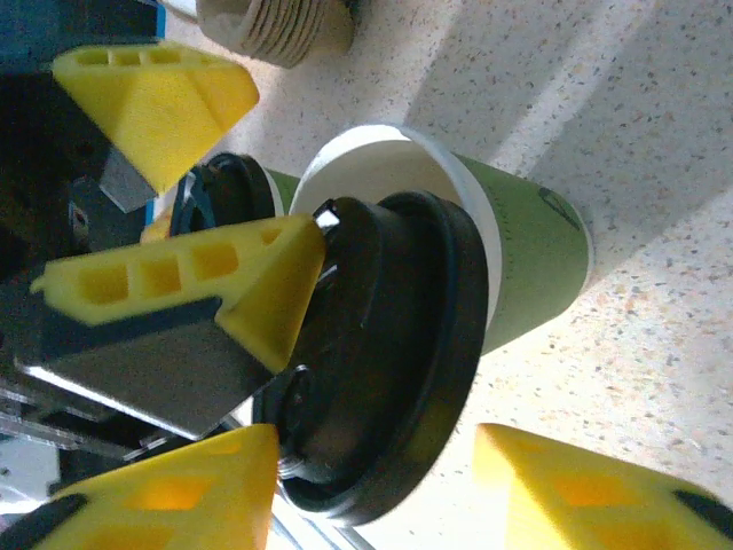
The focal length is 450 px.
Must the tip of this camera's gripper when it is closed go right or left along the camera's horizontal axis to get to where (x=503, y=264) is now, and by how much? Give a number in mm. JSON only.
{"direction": "right", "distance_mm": 36}

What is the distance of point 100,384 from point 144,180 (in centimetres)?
11.1

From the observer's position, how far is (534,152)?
0.215 m

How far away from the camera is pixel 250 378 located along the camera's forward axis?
0.110m

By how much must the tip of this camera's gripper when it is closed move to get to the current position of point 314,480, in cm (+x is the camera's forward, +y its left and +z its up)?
(0.6, 1.3, -1.0)

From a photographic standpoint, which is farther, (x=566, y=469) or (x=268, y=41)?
(x=268, y=41)

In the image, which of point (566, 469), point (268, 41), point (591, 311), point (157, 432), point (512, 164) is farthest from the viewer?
point (268, 41)

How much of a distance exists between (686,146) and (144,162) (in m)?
0.207

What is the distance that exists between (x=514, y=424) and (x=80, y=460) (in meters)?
0.396

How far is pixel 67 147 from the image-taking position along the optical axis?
157 mm

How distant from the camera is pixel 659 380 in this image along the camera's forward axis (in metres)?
0.173

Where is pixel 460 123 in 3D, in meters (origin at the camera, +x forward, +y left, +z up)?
(0.248, -0.051, 0.087)

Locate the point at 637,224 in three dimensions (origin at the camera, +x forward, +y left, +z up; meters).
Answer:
(0.181, -0.110, 0.023)

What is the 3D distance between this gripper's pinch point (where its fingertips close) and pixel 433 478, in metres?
0.187

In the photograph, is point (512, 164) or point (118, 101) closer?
point (118, 101)

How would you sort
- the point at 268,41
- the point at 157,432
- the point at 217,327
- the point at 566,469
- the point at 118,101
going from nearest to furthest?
the point at 566,469 < the point at 217,327 < the point at 157,432 < the point at 118,101 < the point at 268,41

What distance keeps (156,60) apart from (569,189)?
6.94 inches

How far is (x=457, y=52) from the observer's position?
25.0 centimetres

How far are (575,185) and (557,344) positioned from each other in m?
0.073

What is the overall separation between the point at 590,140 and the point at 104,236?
2.369ft

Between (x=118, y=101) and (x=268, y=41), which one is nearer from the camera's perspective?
(x=118, y=101)

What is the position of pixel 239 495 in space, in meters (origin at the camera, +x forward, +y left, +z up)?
(0.070, 0.020, -0.034)

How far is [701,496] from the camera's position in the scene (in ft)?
0.201

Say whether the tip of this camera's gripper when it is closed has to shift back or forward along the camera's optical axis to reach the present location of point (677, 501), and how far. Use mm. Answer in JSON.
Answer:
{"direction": "back", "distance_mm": 33}

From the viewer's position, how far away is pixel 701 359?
6.44 inches

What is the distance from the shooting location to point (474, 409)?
238 mm

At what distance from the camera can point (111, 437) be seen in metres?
0.121
